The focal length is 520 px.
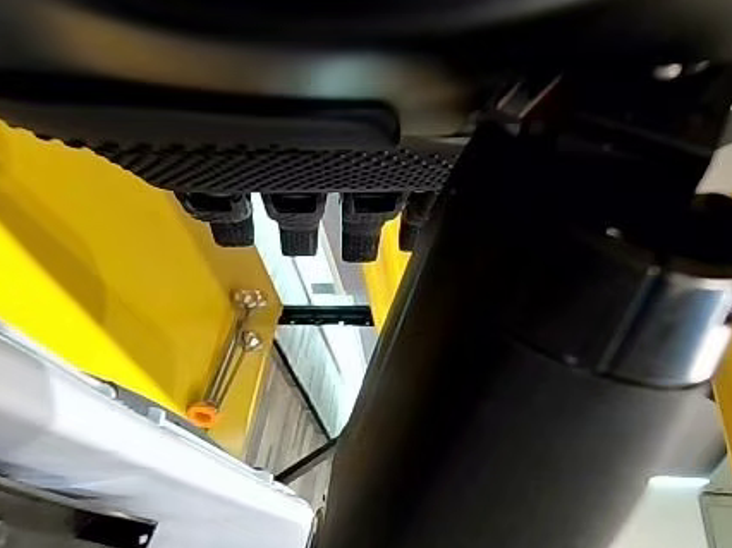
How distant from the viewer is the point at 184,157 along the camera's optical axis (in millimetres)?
73

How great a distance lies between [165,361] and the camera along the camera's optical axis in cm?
65.0

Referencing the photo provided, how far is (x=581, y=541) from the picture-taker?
6.6cm

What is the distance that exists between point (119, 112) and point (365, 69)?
0.029 metres

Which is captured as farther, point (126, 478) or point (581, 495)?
point (126, 478)

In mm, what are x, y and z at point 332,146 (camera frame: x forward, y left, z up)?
(67, 4, 16)

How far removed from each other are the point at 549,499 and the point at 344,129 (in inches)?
1.97

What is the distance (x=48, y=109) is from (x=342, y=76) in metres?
0.034

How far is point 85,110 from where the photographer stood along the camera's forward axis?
5.9 cm

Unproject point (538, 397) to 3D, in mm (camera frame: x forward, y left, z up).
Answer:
(58, -19, -14)

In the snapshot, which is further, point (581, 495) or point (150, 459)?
point (150, 459)

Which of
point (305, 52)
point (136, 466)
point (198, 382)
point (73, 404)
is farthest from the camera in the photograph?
point (198, 382)

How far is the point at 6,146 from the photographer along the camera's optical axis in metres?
0.416

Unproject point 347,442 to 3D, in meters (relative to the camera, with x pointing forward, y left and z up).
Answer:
(0.081, 0.003, -0.027)

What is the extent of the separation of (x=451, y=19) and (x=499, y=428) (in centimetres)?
4.4

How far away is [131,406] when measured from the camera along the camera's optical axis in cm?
21.2

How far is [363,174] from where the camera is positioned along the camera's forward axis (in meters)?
0.079

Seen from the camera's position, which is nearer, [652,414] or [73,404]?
[652,414]

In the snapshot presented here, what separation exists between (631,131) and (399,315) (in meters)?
0.034

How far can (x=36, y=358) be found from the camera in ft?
0.483

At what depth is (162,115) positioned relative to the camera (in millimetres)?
60

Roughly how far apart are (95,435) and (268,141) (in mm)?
155

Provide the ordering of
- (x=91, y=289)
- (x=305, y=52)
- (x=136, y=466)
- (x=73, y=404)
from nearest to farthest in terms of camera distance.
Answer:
(x=305, y=52), (x=73, y=404), (x=136, y=466), (x=91, y=289)
